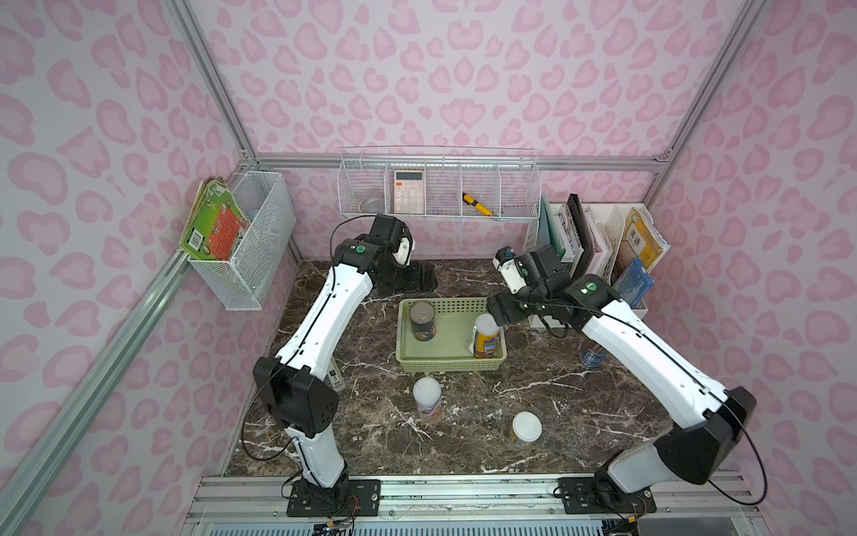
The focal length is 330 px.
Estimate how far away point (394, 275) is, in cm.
66.5
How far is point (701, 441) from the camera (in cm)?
40.6
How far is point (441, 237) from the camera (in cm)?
120.7
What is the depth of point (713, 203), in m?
0.843
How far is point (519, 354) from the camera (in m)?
0.981
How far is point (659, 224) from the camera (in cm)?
104.9
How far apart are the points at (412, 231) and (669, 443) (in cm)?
92.9
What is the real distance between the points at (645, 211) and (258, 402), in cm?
121.4
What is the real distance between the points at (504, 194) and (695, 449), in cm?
79.7
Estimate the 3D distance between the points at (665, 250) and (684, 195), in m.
0.198
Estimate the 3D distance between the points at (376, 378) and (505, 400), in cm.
36.1
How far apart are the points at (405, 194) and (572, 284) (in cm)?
59.4
